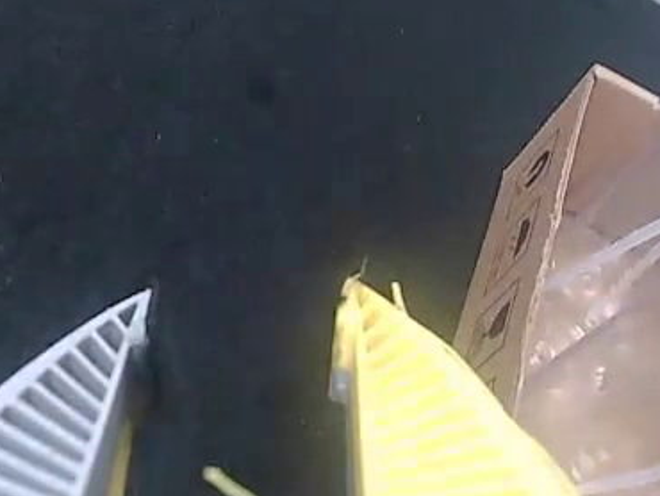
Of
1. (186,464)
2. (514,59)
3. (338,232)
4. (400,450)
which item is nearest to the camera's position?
(400,450)

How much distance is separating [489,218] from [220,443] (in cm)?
12.1

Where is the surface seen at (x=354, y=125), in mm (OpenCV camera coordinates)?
(8, -40, 268)

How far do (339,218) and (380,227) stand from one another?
0.013 m

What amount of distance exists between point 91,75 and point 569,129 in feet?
0.453

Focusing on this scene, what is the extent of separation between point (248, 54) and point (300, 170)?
0.050 m

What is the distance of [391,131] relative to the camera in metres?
0.274

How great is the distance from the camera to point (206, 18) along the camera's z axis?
27.1 centimetres

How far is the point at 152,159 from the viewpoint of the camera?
9.01 inches

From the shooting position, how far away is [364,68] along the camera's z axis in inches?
11.28

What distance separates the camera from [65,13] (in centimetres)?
24.8

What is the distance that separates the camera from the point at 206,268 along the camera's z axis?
216 mm

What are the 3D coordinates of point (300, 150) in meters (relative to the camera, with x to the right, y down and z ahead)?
(-0.009, -0.030, 0.252)

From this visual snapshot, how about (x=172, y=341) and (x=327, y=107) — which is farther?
(x=327, y=107)

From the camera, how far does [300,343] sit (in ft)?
0.703

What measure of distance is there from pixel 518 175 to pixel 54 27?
5.97 inches

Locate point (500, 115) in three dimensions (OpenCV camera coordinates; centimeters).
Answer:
(6.2, -4.9, 30.0)

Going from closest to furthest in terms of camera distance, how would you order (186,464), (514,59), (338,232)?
(186,464)
(338,232)
(514,59)

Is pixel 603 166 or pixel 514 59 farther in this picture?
pixel 514 59

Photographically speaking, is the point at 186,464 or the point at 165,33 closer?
the point at 186,464

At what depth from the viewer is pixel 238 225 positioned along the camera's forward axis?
227mm

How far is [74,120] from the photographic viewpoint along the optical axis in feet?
0.743

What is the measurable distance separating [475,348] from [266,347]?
52 millimetres
